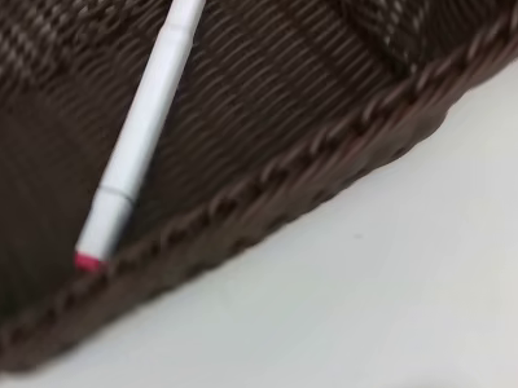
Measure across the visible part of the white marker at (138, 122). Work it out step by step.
Physical size ~ 1.7 cm
Edges: (126, 118), (160, 131)
Apparent size = sqrt((160 - 126)**2 + (131 - 118)**2) = 36 px
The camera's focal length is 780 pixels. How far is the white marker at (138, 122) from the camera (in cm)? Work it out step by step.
Depth = focal length * physical size / apparent size = 780 * 1.7 / 36 = 36.8 cm
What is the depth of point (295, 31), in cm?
38.1
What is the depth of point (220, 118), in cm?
37.5
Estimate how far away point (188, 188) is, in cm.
36.7
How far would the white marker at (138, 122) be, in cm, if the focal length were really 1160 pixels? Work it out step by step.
Depth = focal length * physical size / apparent size = 1160 * 1.7 / 36 = 54.8 cm
